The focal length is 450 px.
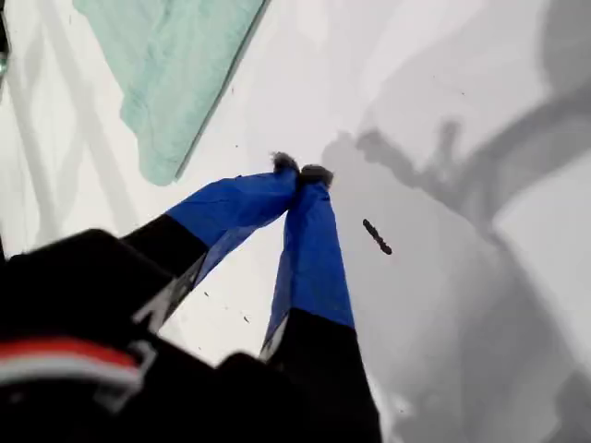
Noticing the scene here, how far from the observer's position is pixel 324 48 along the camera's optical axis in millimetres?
179

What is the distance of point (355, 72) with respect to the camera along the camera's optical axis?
0.171m

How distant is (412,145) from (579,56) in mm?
54

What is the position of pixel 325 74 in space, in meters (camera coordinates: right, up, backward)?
(0.013, 0.059, -0.181)

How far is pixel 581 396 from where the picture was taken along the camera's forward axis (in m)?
0.133

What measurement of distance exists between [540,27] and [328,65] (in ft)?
0.252

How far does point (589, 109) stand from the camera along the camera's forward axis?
12.1 cm

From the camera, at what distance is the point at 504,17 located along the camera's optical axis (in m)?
0.131

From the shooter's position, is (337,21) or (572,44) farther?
(337,21)

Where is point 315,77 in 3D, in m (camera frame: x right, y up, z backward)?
(0.009, 0.059, -0.185)

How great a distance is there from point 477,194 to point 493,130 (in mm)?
20

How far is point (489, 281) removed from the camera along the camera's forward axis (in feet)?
0.490

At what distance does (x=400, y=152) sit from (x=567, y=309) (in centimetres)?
7.2

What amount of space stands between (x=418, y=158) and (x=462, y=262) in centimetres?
3.9

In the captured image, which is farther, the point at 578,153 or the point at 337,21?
the point at 337,21

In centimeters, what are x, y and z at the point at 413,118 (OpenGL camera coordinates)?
(4.2, 3.6, -15.7)

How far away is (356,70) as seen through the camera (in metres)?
0.170

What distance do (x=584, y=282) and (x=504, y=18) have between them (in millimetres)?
79

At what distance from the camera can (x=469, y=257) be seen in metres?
0.153

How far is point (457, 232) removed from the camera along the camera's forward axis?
154 mm

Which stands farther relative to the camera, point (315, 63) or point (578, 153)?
point (315, 63)
